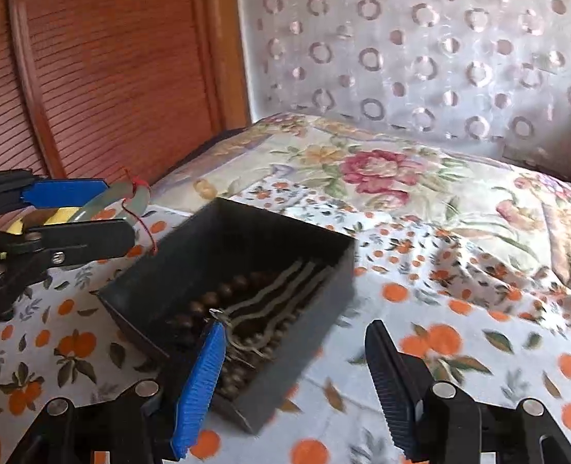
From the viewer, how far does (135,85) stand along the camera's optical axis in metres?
0.875

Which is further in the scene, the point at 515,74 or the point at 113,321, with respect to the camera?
the point at 515,74

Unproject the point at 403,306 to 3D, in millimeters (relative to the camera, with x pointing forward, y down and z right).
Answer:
(220, 55, 88)

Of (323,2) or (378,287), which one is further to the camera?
(323,2)

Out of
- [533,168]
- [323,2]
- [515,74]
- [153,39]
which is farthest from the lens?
[323,2]

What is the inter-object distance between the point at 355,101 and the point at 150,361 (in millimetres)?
1959

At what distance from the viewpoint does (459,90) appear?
58.04 inches

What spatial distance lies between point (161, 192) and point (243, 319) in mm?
721

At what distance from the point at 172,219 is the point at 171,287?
0.432ft

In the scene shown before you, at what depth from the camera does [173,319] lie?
22.3cm

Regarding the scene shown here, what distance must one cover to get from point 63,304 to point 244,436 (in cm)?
22.5

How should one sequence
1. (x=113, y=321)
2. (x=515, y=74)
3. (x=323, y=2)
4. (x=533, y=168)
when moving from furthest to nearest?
(x=323, y=2)
(x=533, y=168)
(x=515, y=74)
(x=113, y=321)

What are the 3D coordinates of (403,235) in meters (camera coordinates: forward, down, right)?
(0.689, 0.006, 0.269)

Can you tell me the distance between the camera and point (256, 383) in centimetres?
13.3

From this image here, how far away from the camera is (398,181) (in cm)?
90.3

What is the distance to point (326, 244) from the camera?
0.209 metres

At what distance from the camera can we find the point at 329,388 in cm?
17.6

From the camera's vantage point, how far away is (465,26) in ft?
4.078

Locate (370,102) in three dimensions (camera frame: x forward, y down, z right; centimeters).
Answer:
(180.4, -80.7, 51.6)

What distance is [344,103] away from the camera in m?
1.892

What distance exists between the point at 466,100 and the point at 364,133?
0.827 m

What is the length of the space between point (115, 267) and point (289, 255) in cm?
18.8

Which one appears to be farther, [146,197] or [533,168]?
[533,168]
